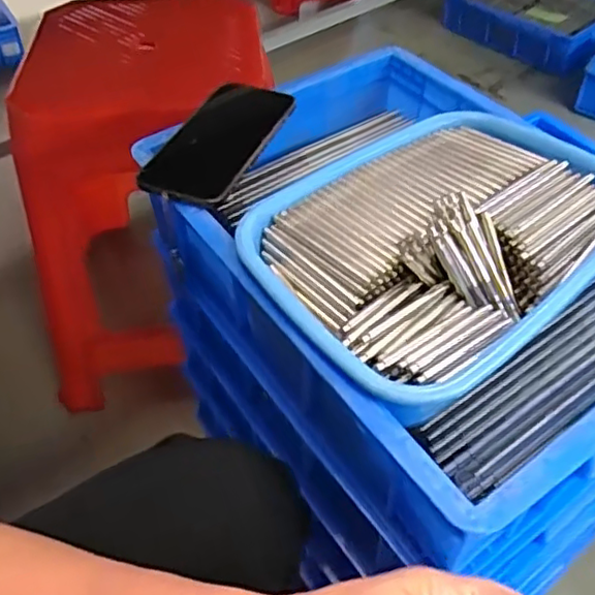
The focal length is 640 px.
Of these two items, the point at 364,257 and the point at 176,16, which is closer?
the point at 364,257

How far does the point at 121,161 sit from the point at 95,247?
456 mm

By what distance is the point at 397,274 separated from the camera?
45.6 centimetres

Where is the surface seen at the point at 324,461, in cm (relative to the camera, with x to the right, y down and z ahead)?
(2.0, 11.5, 46.7)

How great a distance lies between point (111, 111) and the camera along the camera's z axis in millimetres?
682

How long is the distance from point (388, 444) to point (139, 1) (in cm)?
72.2

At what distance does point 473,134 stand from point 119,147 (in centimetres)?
41.5

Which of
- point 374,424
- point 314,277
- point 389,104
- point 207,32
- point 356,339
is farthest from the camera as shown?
point 207,32

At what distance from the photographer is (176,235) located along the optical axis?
521 mm

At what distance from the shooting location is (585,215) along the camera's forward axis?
1.572ft

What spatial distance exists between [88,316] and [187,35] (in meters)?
0.421

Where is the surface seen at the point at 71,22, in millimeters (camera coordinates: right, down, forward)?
(-294, -359, 803)

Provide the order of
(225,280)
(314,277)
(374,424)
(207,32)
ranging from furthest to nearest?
(207,32)
(225,280)
(314,277)
(374,424)

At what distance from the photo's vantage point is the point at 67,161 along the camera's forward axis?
2.441ft

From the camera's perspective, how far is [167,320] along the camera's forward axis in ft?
2.765

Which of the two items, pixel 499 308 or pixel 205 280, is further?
pixel 205 280

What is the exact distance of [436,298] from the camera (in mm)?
446

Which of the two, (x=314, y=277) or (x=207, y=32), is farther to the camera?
(x=207, y=32)

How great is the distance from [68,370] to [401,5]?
1410 millimetres

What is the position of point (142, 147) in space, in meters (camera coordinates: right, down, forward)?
(-0.132, -0.129, 0.537)

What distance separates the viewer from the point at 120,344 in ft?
2.792

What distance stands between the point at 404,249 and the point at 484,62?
1404 millimetres

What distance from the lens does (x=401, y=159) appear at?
0.536 m
